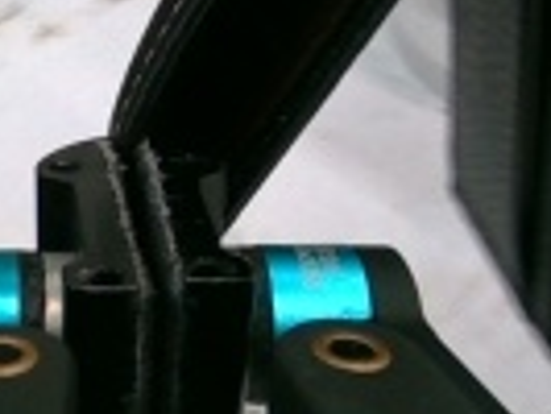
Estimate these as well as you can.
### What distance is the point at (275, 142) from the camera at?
About 0.124 m.

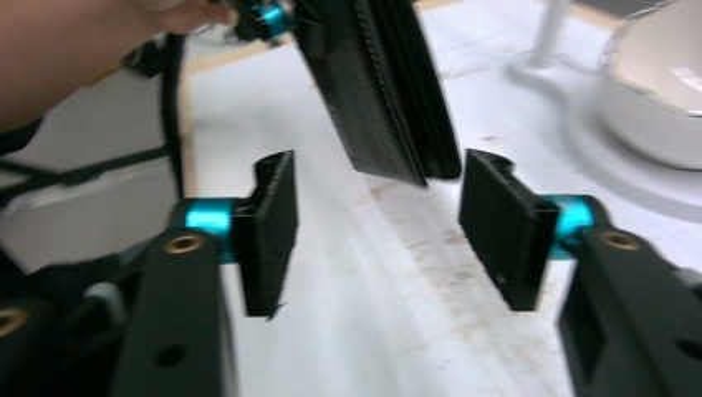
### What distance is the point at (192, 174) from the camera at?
About 0.336 m.

